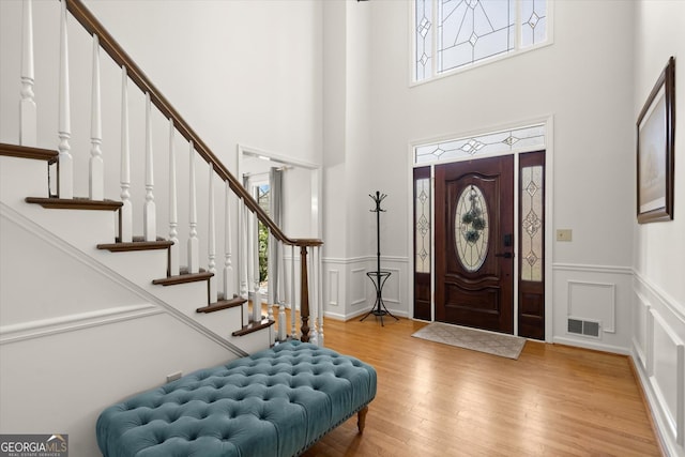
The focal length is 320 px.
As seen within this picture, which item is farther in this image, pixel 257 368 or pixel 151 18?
pixel 151 18

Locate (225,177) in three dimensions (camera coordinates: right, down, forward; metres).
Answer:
(-0.83, -0.36, 2.27)

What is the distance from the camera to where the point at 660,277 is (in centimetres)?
210

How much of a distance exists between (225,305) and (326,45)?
166 inches

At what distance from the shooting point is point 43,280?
148cm

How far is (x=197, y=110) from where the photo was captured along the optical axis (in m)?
3.29

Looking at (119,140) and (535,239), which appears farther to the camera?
(535,239)

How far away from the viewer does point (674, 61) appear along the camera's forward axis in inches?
72.3

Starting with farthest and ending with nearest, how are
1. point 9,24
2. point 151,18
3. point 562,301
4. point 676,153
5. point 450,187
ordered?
point 450,187, point 562,301, point 151,18, point 9,24, point 676,153

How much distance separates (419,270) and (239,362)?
3106 millimetres

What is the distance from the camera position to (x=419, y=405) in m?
2.40

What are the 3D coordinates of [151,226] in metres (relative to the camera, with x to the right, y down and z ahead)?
(-1.11, -0.01, 1.85)

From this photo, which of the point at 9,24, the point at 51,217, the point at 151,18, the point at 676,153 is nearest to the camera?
the point at 51,217

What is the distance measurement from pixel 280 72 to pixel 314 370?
373 cm

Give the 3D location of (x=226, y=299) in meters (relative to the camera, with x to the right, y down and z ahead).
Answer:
(-0.83, 0.50, 2.28)

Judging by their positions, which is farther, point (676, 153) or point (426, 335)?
point (426, 335)

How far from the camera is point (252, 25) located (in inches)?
150

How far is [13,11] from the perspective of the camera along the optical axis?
87.4 inches

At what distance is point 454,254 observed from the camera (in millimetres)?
4312

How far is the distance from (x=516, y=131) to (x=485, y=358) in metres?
2.68

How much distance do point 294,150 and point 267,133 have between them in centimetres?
50

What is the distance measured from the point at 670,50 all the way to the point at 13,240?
3.68 m

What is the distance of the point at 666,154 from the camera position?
6.32 feet
